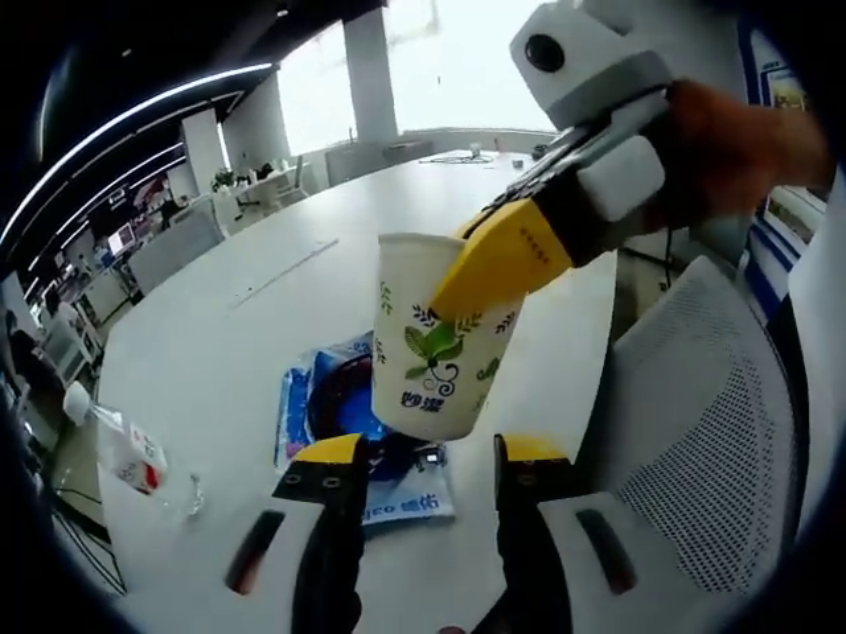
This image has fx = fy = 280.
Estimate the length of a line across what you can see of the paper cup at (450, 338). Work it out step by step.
Physical size ~ 5.5 cm
Edges: (374, 334), (507, 342)
Size in the image = sqrt((507 - 374)**2 + (342 - 334)**2) = 133 px
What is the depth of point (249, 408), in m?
0.259
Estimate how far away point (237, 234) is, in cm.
84.8
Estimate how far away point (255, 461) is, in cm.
20.7
